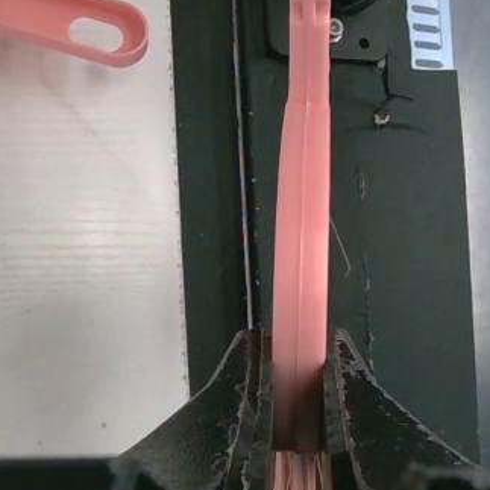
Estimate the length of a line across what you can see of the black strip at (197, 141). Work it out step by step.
Actual size ≈ 3.2 cm
Endpoints: (177, 142), (236, 140)
Apparent size = √((236 - 177)² + (142 - 140)²) = 59 px
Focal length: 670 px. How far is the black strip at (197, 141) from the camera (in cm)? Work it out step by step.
Distance = focal length × actual size / apparent size = 670 × 3.2 / 59 = 36.3 cm
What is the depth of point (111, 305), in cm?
31.4
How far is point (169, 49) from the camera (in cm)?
32.9
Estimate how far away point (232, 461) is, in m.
0.078
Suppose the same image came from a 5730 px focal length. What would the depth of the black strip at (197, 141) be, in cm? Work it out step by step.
Distance = focal length × actual size / apparent size = 5730 × 3.2 / 59 = 310.8 cm
